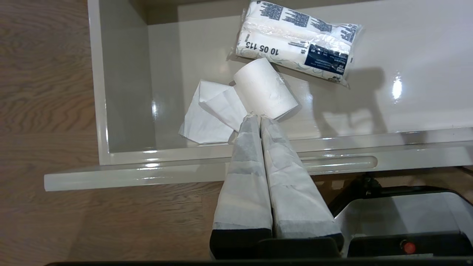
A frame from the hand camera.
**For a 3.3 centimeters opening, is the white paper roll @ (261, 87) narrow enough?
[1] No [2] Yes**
1

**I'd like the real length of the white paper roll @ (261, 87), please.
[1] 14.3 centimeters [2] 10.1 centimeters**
2

